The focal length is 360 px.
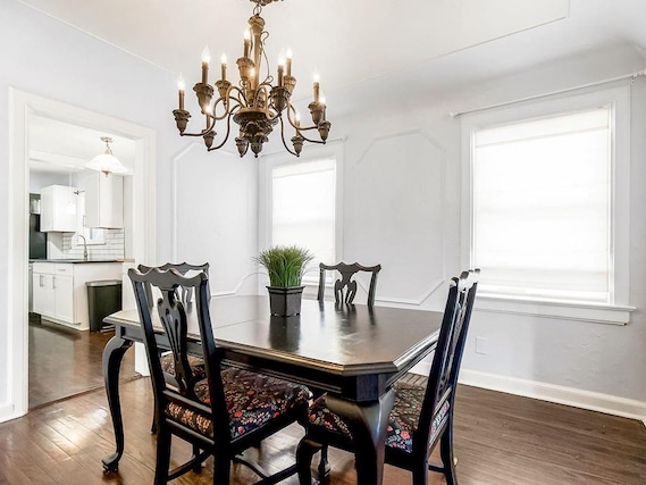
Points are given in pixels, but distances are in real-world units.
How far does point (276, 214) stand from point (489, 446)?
9.85 ft

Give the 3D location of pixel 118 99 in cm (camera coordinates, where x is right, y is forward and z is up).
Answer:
(-158, 284, 111)

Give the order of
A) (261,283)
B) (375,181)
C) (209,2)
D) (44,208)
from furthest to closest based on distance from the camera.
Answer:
1. (44,208)
2. (261,283)
3. (375,181)
4. (209,2)

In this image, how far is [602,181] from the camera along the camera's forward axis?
246 centimetres

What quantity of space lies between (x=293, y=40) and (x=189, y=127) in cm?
152

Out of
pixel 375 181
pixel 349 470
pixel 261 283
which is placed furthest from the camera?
pixel 261 283

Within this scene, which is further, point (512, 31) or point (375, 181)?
point (375, 181)

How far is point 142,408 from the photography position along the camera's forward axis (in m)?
2.45

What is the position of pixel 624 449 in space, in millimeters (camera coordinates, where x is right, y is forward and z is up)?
(1637, 1955, -1120)

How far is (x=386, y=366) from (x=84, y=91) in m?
2.85

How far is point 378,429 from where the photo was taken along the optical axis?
1.09m

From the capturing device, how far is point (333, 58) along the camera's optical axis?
8.87ft

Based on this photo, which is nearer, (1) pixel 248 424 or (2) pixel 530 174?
(1) pixel 248 424

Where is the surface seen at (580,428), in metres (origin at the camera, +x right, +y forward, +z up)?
(1.56, 2.19, -1.13)

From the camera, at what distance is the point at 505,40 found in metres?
2.37

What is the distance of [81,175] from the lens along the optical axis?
6.24 m

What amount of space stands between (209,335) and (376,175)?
2547mm

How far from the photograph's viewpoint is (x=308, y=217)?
3.97 metres

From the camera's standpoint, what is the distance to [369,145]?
3493 millimetres

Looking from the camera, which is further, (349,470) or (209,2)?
(209,2)

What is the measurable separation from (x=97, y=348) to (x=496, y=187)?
13.8ft

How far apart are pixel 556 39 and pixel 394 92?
120cm

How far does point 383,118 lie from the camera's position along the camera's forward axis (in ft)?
11.2
